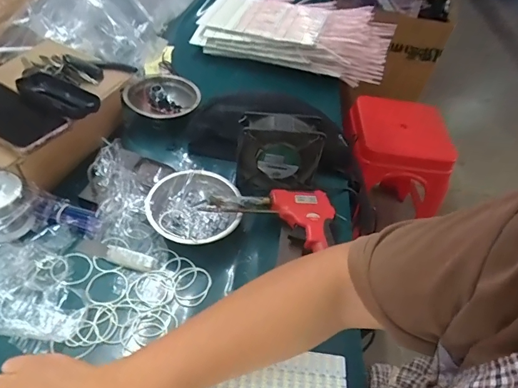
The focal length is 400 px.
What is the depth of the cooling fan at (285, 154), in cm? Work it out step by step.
Opposite edges: (236, 153), (322, 153)
Physical size ≈ 12.8 cm
Size in the image = 322 - 236 = 86 px
Distance from the camera = focal length · physical size / size in the image = 400 · 12.8 / 86 = 59.5 cm
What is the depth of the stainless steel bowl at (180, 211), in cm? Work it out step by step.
Opposite edges: (145, 213), (242, 213)
Physical size ≈ 13.5 cm
Size in the image = 242 - 145 = 97 px
Distance from the camera = focal length · physical size / size in the image = 400 · 13.5 / 97 = 55.7 cm
